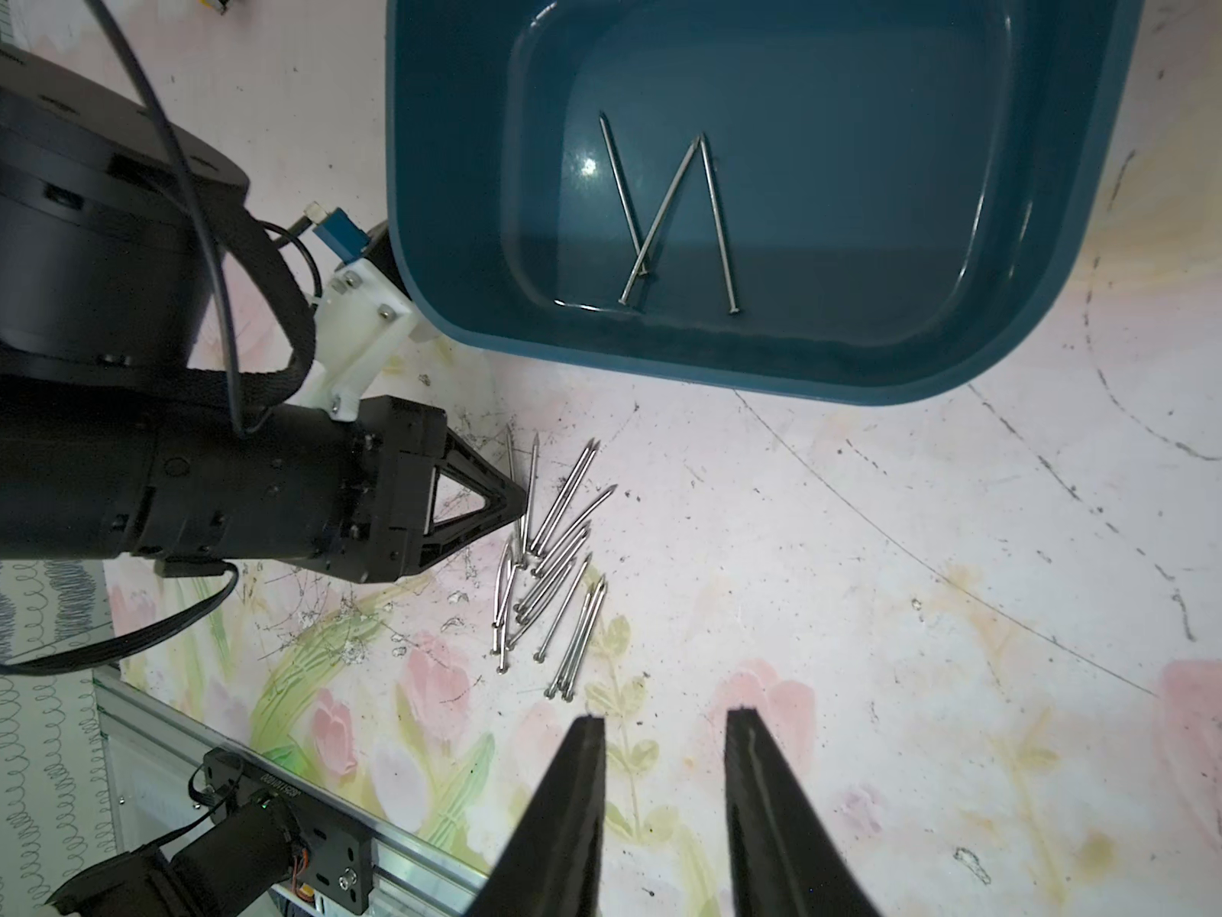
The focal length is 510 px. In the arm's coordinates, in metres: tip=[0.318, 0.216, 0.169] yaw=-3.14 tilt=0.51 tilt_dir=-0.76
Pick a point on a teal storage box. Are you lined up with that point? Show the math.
Teal storage box: pixel (1044, 237)
Where the gripper would land: (788, 526)
Error right in the picture ~ 0.076 m
Error up in the picture ~ 0.101 m
Picture right, in the arm's axes = (cos(yaw), sin(yaw)) = (cos(-3.14), sin(-3.14)) = (-1.000, -0.002)
Picture up, in the arm's axes = (-sin(yaw), cos(yaw)) = (0.002, -1.000)
Move = error right * picture right + error up * picture up = 0.076 * (-1.000, -0.002) + 0.101 * (0.002, -1.000) = (-0.076, -0.101) m
Target = tip + move = (0.318, 0.216) + (-0.076, -0.101) = (0.242, 0.115) m
Distance to move = sqrt((-0.076)**2 + (-0.101)**2) = 0.126 m
Lined up (within 0.02 m)? 0.126 >= 0.02, so no
